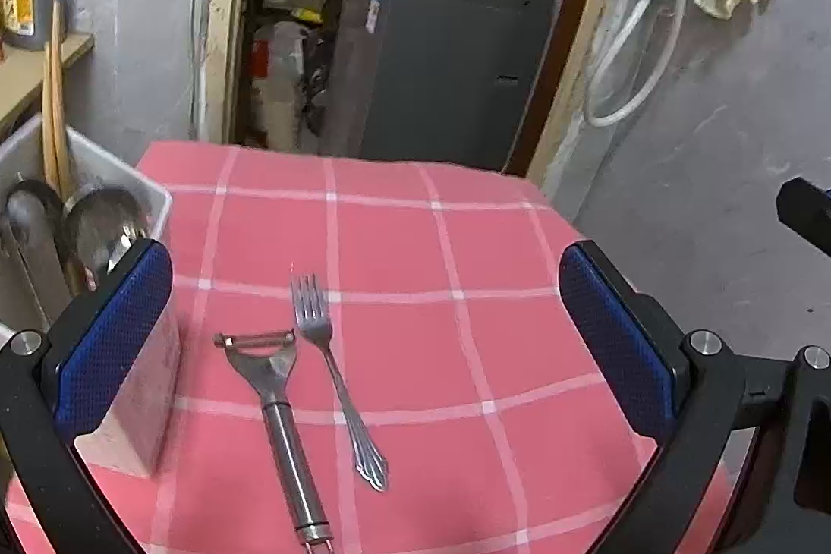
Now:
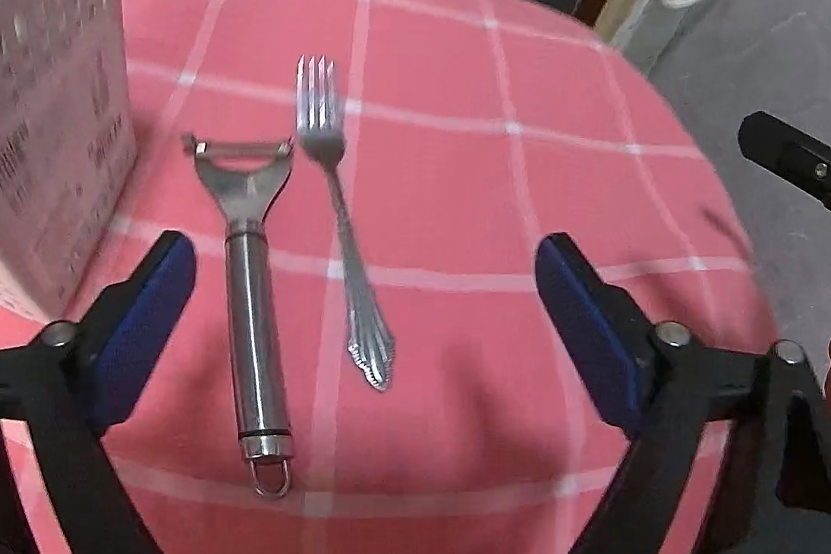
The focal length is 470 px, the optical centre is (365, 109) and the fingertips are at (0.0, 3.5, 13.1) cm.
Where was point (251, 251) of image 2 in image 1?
[282, 414]
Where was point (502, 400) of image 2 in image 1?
[466, 490]
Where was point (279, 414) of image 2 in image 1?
[320, 513]
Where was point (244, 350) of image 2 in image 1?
[289, 476]
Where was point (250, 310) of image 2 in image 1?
[288, 452]
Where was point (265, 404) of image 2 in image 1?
[310, 507]
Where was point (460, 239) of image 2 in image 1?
[424, 386]
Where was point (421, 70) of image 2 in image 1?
[382, 258]
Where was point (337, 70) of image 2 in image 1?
[319, 274]
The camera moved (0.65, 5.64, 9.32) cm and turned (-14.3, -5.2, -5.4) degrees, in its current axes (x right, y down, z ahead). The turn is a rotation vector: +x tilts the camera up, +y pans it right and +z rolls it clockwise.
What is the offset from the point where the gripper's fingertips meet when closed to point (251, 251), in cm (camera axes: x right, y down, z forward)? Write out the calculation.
In image 1: (282, 414)
Lens distortion: too large to triangulate
Depth ≈ 18.5 cm
Right of the camera ≈ -4.7 cm
Down from the camera ≈ 5.9 cm
Offset = (right, down, depth) - fingertips = (-4.7, 5.9, 18.5) - (0.0, 3.5, 13.1) = (-4.7, 2.4, 5.4) cm
Would the fingertips close on that exact spot? no
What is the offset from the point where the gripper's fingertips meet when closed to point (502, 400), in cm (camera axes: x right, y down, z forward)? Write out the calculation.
In image 1: (466, 490)
Lens distortion: too large to triangulate
Depth ≈ 15.7 cm
Right of the camera ≈ 5.6 cm
Down from the camera ≈ 11.7 cm
Offset = (right, down, depth) - fingertips = (5.6, 11.7, 15.7) - (0.0, 3.5, 13.1) = (5.6, 8.2, 2.6) cm
Would the fingertips close on that exact spot? no
